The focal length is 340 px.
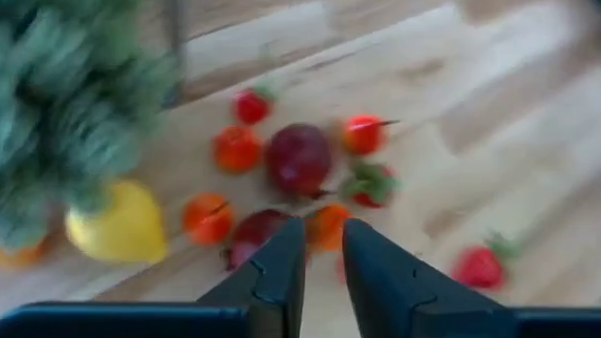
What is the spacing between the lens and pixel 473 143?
12.63 inches

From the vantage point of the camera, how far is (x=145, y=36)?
0.245 meters

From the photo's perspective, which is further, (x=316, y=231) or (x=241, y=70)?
(x=241, y=70)

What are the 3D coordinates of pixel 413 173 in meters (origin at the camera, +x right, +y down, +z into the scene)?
(0.097, 0.004, 0.293)

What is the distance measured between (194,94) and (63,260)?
0.451ft

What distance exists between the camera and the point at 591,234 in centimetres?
34.7

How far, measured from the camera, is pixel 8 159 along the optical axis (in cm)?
10.9

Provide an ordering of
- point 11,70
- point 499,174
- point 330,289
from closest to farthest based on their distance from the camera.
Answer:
point 11,70 → point 330,289 → point 499,174

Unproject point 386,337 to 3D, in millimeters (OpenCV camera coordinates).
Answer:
(17, 34, 67)

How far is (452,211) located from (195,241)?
0.216 metres

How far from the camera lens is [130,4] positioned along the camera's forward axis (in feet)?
0.422

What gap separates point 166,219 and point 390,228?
17.1 centimetres

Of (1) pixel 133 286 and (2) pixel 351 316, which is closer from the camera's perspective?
(1) pixel 133 286

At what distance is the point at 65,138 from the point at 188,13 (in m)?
0.178

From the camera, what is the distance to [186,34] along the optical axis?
0.837ft

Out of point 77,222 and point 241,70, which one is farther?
point 241,70

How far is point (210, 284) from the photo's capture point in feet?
0.737

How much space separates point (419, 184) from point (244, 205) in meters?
0.150

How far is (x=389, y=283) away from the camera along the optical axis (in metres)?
0.065

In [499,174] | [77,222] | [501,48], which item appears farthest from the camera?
[501,48]

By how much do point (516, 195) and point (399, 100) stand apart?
14.7 centimetres

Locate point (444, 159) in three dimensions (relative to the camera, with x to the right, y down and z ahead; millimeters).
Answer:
(128, -9, 306)

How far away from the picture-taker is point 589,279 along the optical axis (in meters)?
0.334
